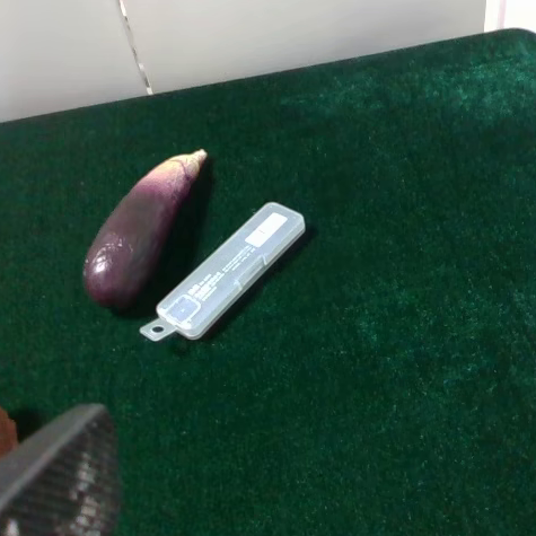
(1) Quick one: fingertip distance to the eggplant at <123, 254> in inches? Just the number.
Solution: 15
(2) you're the gripper. is the white barcode label less than 7 inches from your fingertips?
Solution: No.
